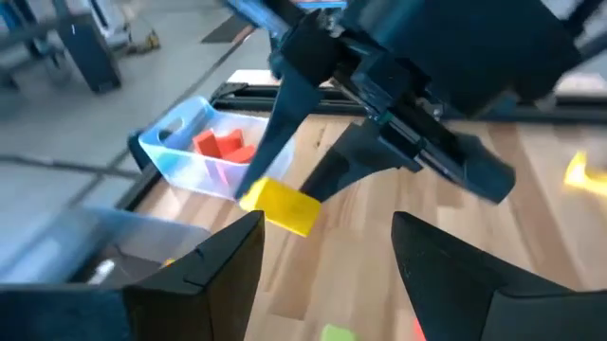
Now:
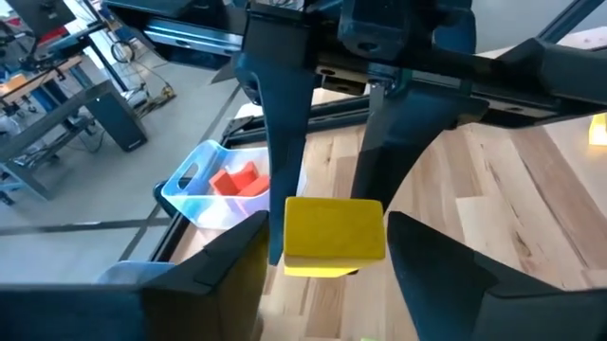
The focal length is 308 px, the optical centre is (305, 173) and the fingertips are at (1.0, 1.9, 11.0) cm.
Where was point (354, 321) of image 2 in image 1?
[321, 305]
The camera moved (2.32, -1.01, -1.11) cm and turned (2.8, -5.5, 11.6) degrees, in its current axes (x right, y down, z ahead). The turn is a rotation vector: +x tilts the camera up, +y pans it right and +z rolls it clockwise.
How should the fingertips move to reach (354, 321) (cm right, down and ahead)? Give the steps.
Match in image 1: (321, 305)
Lens distortion: small
With the camera's turn undone = (321, 305) rotated by (-2.8, 5.5, -11.6) degrees = (380, 316)
Disparity in x = 380 − 354 = 26 px
Pixels from centre = 380 − 305 = 75 px
Depth = (focal length × move right − pixels from centre × move ahead) ÷ disparity = (308 × 2.32 − 75 × (-1.11)) ÷ 26 = (714.56 − (-83.25)) ÷ 26 = 797.81 ÷ 26 = 30.7 cm
Right of the camera = (x − centre x) × depth ÷ focal length = (354 − 305) × 30.7 ÷ 308 = 4.9 cm
Down from the camera = (y − centre y) × depth ÷ focal length = (321 − 173) × 30.7 ÷ 308 = 14.8 cm
Offset = (right, down, depth) − fingertips = (4.9, 14.8, 30.7) − (1.0, 1.9, 11.0) = (3.9, 12.9, 19.7) cm
Would closing now pinch that exact spot? no
